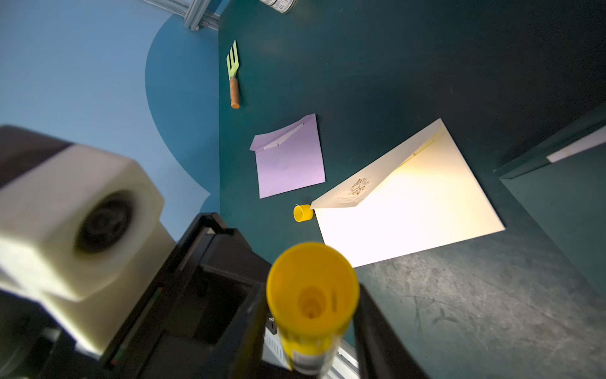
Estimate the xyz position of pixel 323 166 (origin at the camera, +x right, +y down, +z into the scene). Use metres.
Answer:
(0.033, -0.017, 0.346)

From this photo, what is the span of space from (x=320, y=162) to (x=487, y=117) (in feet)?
0.694

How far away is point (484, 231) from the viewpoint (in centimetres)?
19.5

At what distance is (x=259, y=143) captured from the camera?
489 mm

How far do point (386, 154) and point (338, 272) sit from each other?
0.217 metres

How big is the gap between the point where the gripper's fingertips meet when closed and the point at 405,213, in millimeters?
193

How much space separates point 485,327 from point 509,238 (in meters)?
0.082

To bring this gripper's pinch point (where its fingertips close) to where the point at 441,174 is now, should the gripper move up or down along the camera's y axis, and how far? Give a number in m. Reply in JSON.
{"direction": "up", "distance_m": 0.054}

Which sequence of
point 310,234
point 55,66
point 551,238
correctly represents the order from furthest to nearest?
point 55,66, point 310,234, point 551,238

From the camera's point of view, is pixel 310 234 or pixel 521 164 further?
pixel 310 234

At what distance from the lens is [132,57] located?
570 millimetres

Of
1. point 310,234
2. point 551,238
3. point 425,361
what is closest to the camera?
point 551,238

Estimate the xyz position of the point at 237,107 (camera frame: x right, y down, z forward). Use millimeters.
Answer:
(-178, -177, 579)

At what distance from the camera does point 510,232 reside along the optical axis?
0.183m

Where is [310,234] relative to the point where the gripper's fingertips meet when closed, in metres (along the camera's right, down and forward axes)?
(0.008, 0.044, 0.281)

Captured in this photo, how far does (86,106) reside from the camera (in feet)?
1.711

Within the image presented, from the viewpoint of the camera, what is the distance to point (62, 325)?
0.252ft

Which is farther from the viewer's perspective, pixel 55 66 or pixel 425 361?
pixel 55 66

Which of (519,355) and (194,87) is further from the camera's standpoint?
(194,87)

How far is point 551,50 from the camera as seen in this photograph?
0.534ft

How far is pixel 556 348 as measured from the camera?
165 millimetres

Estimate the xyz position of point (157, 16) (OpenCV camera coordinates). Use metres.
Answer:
(-0.413, -0.424, 0.598)

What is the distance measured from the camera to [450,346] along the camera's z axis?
0.714 feet

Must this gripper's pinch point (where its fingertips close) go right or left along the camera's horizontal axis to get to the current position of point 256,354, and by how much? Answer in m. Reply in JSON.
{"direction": "left", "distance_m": 0.020}

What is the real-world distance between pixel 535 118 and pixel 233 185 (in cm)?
60.1

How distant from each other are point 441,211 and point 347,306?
0.648ft

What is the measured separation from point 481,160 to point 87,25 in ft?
2.735
